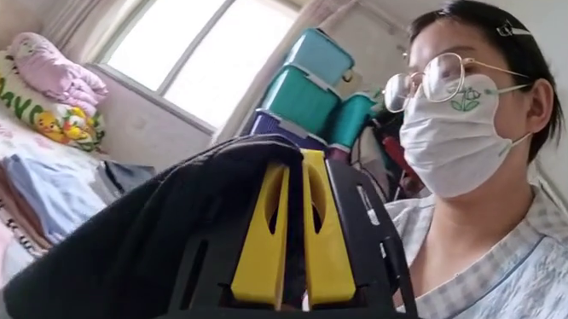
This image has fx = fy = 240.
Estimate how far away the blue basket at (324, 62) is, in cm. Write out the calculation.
True span ≈ 33.4 cm
Edges: (297, 42), (342, 75)
Span in the image = √((342 − 297)² + (75 − 42)²) = 56 px
Distance = focal length × true span ÷ span in the image = 240 × 33.4 ÷ 56 = 143.1 cm
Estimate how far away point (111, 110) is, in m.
1.429
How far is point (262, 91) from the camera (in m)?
1.586
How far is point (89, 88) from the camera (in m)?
1.134
